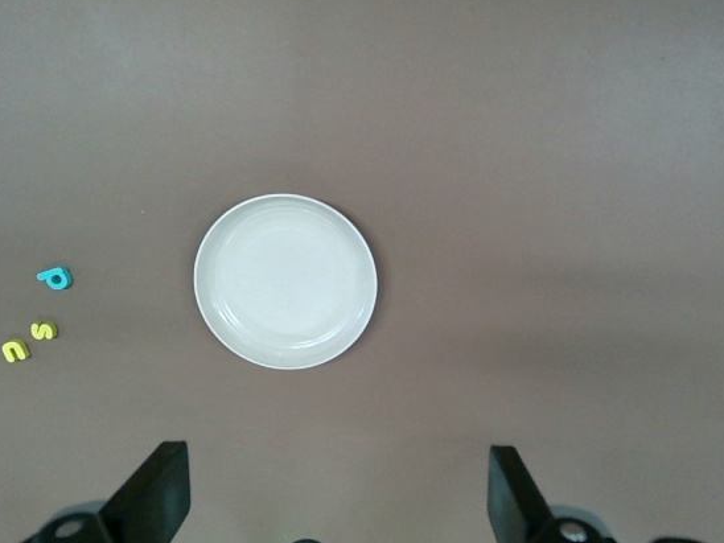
### what depth is the surface at (x=90, y=452) at
A: 36.7 centimetres
B: 64.9 centimetres
B

### Give the depth of the surface at (x=527, y=153) relative to the camera.
A: 53.9 centimetres
B: 75.7 centimetres
A

### How far is the surface at (x=453, y=316) from me, looking through this camera?
A: 28.4 centimetres
B: 13.8 centimetres
C: 58.7 centimetres
D: 121.2 centimetres
C

### Tell me: the surface at (x=628, y=521) or the surface at (x=715, y=147), which is nearer the camera?
A: the surface at (x=628, y=521)
B: the surface at (x=715, y=147)
B

### How far is the surface at (x=36, y=377) from where the picture was taken?
A: 17.8 centimetres
B: 27.1 centimetres
C: 41.2 centimetres
D: 62.6 centimetres
D

### How far away from the viewer does the surface at (x=714, y=225) sit?
A: 30.9 centimetres
B: 55.0 centimetres
B

### Can you estimate how far the surface at (x=453, y=316) is from the surface at (x=714, y=225)?
A: 130.2 centimetres
B: 30.5 centimetres
C: 63.0 centimetres
B

